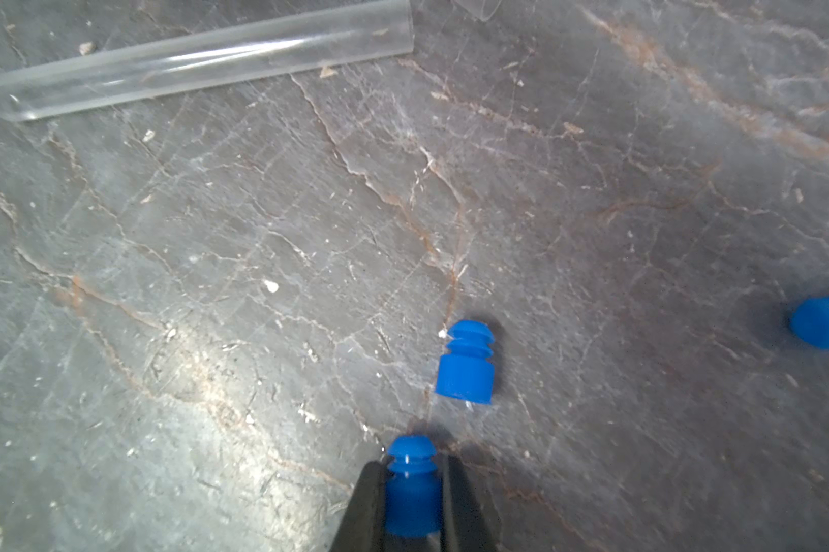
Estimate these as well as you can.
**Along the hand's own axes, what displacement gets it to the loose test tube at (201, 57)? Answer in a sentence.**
In the end effector's frame, the offset from the fingertips to the loose test tube at (201, 57) is 7.8 cm left, 10.5 cm up and 8.8 cm forward.

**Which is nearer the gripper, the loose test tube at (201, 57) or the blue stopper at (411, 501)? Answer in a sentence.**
Measured against the blue stopper at (411, 501) and the loose test tube at (201, 57), the gripper tips sit closer to the blue stopper.

